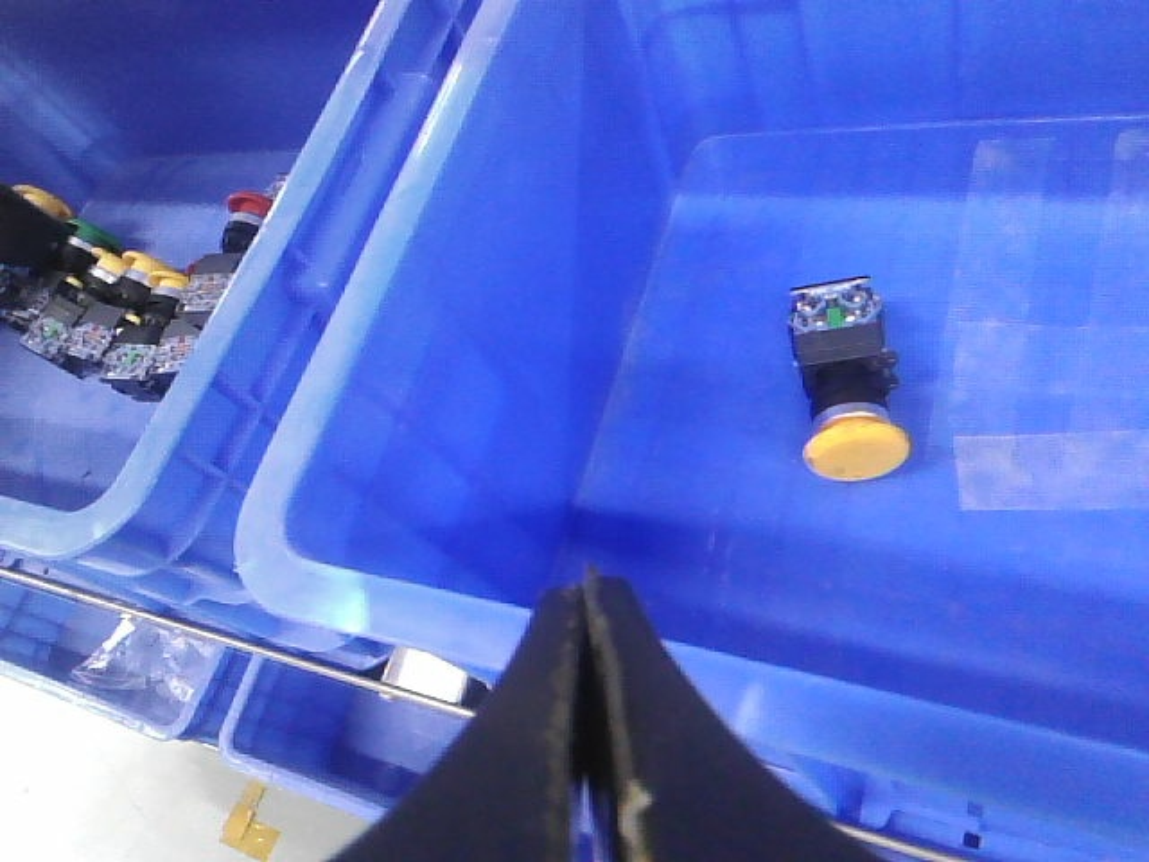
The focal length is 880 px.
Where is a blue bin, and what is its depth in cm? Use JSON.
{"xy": [548, 390], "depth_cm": 33.9}
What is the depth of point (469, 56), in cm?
28.8
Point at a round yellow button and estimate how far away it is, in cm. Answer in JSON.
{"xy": [855, 448], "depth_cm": 30.7}
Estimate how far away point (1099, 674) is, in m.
0.266
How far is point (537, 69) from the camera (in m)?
0.309
